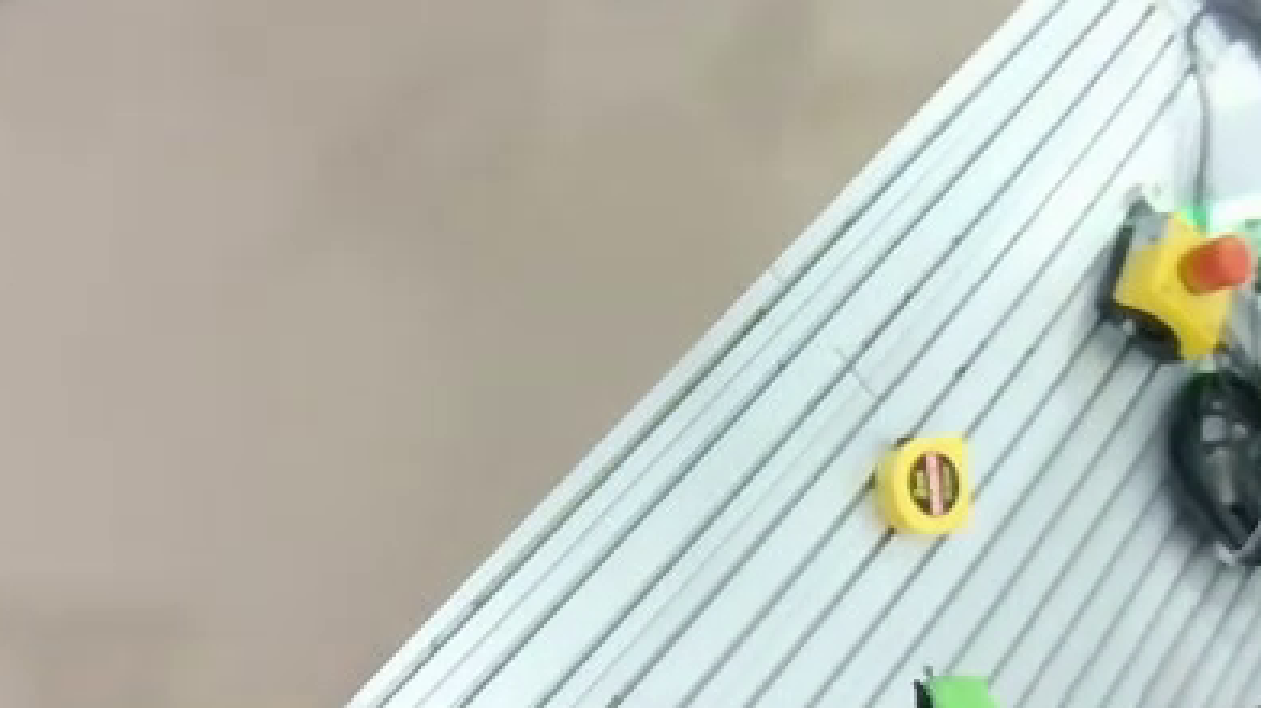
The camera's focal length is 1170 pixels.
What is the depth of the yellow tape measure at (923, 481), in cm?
69.7
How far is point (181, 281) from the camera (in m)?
0.417
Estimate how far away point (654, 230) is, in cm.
49.4
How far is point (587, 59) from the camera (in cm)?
49.4
